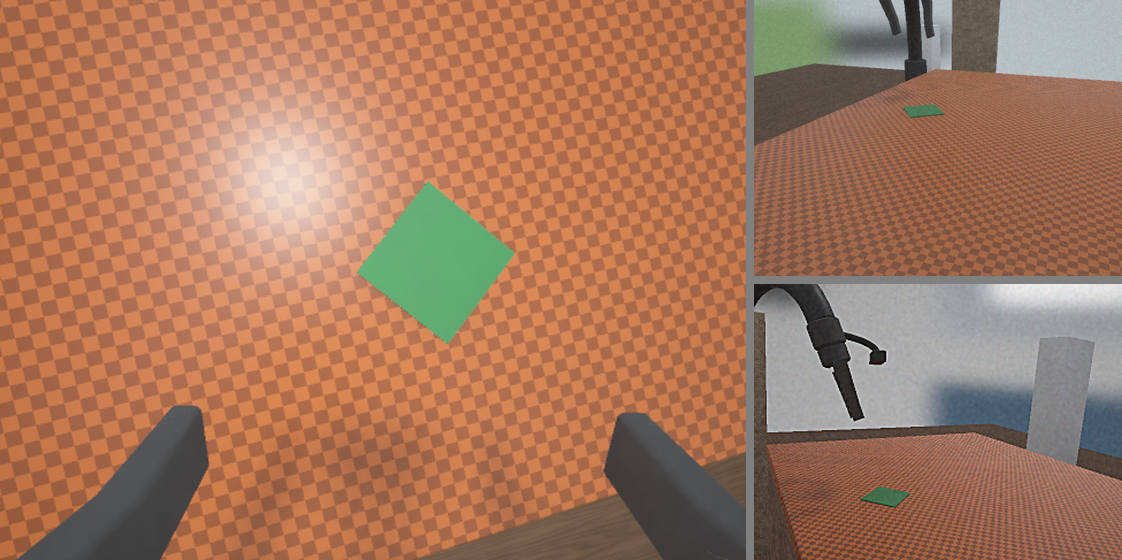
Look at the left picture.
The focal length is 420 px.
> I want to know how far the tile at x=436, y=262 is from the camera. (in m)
The depth is 0.273 m.
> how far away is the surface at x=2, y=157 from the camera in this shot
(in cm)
I'd estimate 24.7 cm.
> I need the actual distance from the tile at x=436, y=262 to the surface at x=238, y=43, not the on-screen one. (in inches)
That's roughly 7.3 in.
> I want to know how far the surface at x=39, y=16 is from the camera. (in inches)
The depth is 9.9 in.
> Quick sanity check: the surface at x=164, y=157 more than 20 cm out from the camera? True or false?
true
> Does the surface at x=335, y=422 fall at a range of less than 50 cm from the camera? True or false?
true
